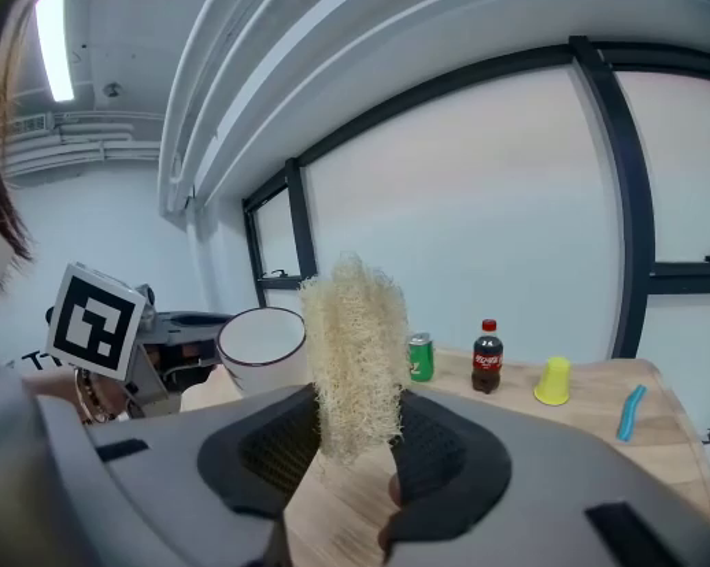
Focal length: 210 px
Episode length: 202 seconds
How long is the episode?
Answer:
202 seconds
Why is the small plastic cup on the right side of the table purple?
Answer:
It isn't purple; the small cup there is yellow-green.
Between the spot at [276, 417] and the spot at [170, 182], which is further from where the shot was taken?
Answer:
The spot at [170, 182].
Determine whether the spot at [233, 254] is positioned at a distance of less than 0.79 m from the camera. Yes or no?
Answer:
No.
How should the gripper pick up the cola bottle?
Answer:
Grip it gently around the middle and keep it upright so it doesn't tip over.
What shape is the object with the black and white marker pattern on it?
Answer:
A cube
Give the 3D distance separating the spot at [198, 156] and the spot at [479, 310].
Answer:
2.01 m.
